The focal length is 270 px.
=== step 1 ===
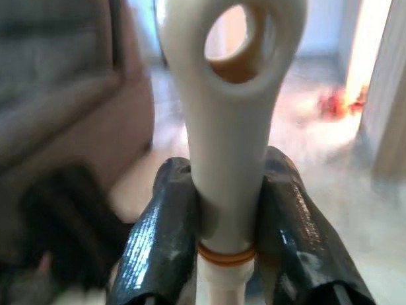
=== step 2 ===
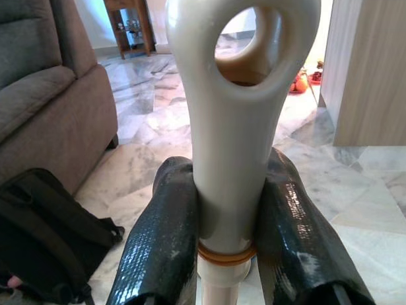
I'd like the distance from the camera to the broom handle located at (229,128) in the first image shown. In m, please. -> 0.062
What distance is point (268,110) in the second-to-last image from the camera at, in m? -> 0.065
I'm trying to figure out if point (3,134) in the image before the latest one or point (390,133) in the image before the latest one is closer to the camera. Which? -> point (3,134) in the image before the latest one
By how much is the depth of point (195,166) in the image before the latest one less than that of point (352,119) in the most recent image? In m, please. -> 1.121
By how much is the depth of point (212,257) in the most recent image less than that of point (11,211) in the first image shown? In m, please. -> 0.747
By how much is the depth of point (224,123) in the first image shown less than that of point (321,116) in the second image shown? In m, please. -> 1.452
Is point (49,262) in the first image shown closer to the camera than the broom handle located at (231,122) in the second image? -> nope
